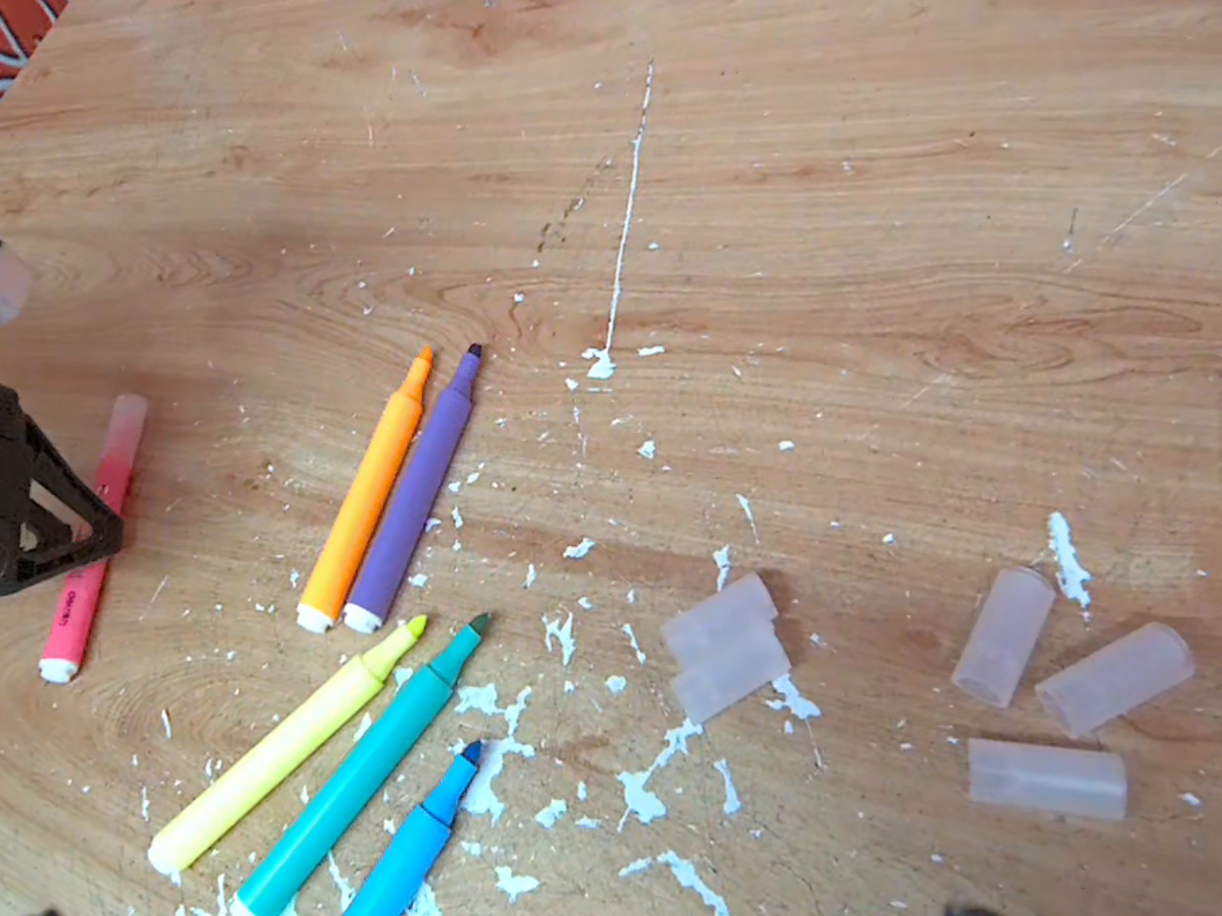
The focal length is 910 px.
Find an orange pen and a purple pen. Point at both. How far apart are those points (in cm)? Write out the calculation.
Orange pen: pixel (394, 429), depth ≈ 38.2 cm
Purple pen: pixel (403, 520), depth ≈ 35.9 cm
Difference in the image plane ≈ 3.4 cm
Depth difference = 38.2 − 35.9 = 2.3 cm
Straight-line distance = √(difference in the image plane² + depth difference²) = √(3.4² + 2.3²) = 4.1 cm
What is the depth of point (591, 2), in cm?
50.0
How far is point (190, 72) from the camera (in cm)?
62.3
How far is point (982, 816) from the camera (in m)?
0.250
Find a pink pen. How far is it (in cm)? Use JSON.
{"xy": [80, 598], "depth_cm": 39.9}
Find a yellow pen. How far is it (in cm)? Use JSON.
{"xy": [251, 779], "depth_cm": 32.5}
